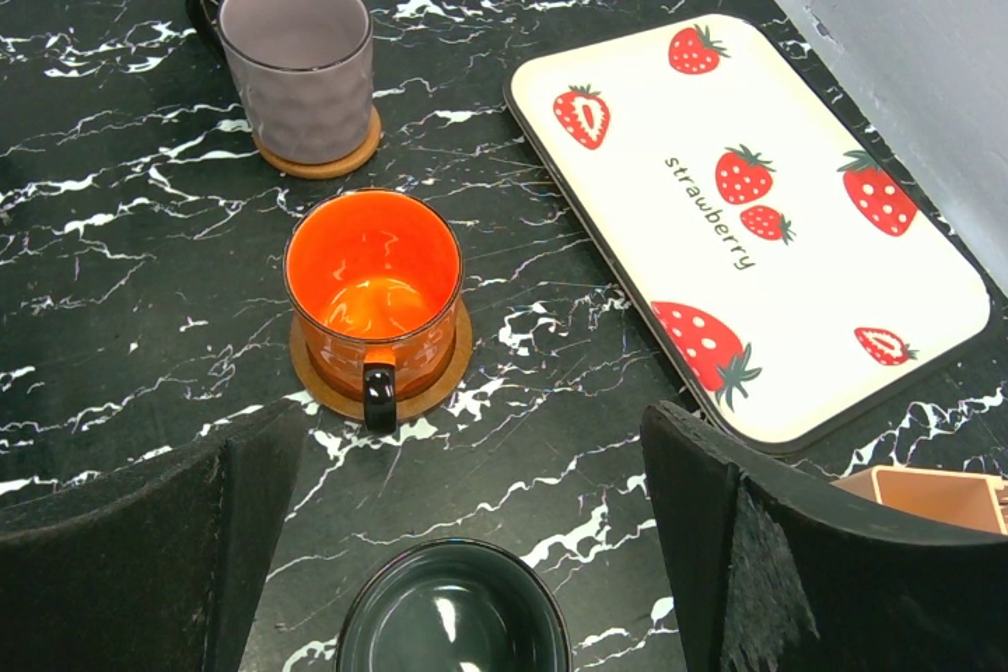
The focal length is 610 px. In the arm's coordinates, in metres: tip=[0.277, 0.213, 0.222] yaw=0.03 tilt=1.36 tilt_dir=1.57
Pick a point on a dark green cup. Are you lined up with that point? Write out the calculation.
Dark green cup: pixel (452, 612)
Where the gripper would land, going straight down: (434, 549)
Error right in the image ~ 0.010 m
Error up in the image ~ -0.032 m
Image right, in the arm's axes = (cos(yaw), sin(yaw)) = (cos(0.03), sin(0.03)) = (1.000, 0.030)
Image up, in the arm's axes = (-sin(yaw), cos(yaw)) = (-0.030, 1.000)
Move = error right * image right + error up * image up = 0.010 * (1.000, 0.030) + (-0.032) * (-0.030, 1.000) = (0.011, -0.032) m
Target = tip + move = (0.277, 0.213) + (0.011, -0.032) = (0.288, 0.181) m
Distance to move = sqrt(0.011**2 + (-0.032)**2) = 0.034 m
Lined up (within 0.02 m)? 0.034 >= 0.02, so no
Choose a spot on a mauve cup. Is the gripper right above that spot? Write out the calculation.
Mauve cup: pixel (296, 41)
Where the gripper would land, going straight down: (434, 549)
Error right in the image ~ -0.100 m
Error up in the image ~ 0.286 m
Image right, in the arm's axes = (cos(yaw), sin(yaw)) = (cos(0.03), sin(0.03)) = (1.000, 0.030)
Image up, in the arm's axes = (-sin(yaw), cos(yaw)) = (-0.030, 1.000)
Move = error right * image right + error up * image up = -0.100 * (1.000, 0.030) + 0.286 * (-0.030, 1.000) = (-0.109, 0.283) m
Target = tip + move = (0.277, 0.213) + (-0.109, 0.283) = (0.168, 0.496) m
Distance to move = sqrt((-0.109)**2 + 0.283**2) = 0.303 m
Lined up (within 0.02 m)? 0.303 >= 0.02, so no
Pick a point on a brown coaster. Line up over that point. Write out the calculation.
Brown coaster: pixel (312, 171)
Where the gripper would land, going straight down: (434, 549)
Error right in the image ~ -0.094 m
Error up in the image ~ 0.246 m
Image right, in the arm's axes = (cos(yaw), sin(yaw)) = (cos(0.03), sin(0.03)) = (1.000, 0.030)
Image up, in the arm's axes = (-sin(yaw), cos(yaw)) = (-0.030, 1.000)
Move = error right * image right + error up * image up = -0.094 * (1.000, 0.030) + 0.246 * (-0.030, 1.000) = (-0.101, 0.243) m
Target = tip + move = (0.277, 0.213) + (-0.101, 0.243) = (0.176, 0.456) m
Distance to move = sqrt((-0.101)**2 + 0.243**2) = 0.263 m
Already lined up (within 0.02 m)? 0.263 >= 0.02, so no
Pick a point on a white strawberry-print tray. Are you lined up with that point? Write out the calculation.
White strawberry-print tray: pixel (807, 290)
Where the gripper would land, going straight down: (434, 549)
Error right in the image ~ 0.261 m
Error up in the image ~ 0.179 m
Image right, in the arm's axes = (cos(yaw), sin(yaw)) = (cos(0.03), sin(0.03)) = (1.000, 0.030)
Image up, in the arm's axes = (-sin(yaw), cos(yaw)) = (-0.030, 1.000)
Move = error right * image right + error up * image up = 0.261 * (1.000, 0.030) + 0.179 * (-0.030, 1.000) = (0.256, 0.187) m
Target = tip + move = (0.277, 0.213) + (0.256, 0.187) = (0.533, 0.400) m
Distance to move = sqrt(0.256**2 + 0.187**2) = 0.317 m
Lined up (within 0.02 m)? 0.317 >= 0.02, so no
